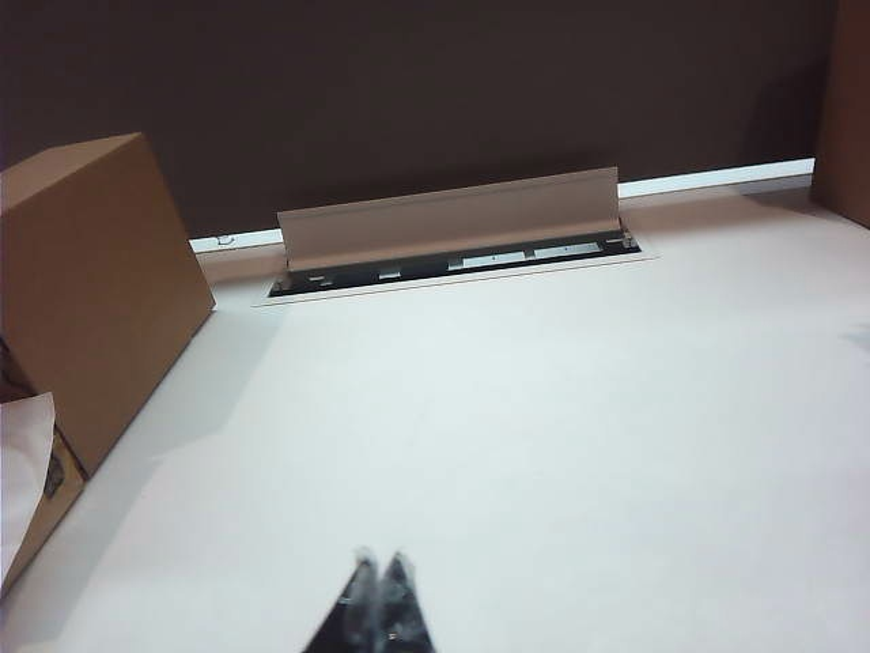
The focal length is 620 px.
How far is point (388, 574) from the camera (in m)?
0.322
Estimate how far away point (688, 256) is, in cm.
58.0
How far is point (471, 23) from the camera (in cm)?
60.9
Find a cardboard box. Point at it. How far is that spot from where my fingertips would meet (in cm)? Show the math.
Where the fingertips would meet: pixel (385, 565), depth ≈ 9.6 cm
Cardboard box: pixel (106, 295), depth ≈ 45.4 cm
Ahead = object depth − fingertip depth = 45.4 − 9.6 = 35.8 cm
Right of the fingertips ≈ -23.7 cm
Down from the fingertips ≈ -5.8 cm
Total distance = √(ahead² + right² + down²) = √(35.8² + (-23.7)² + (-5.8)²) = 43.3 cm
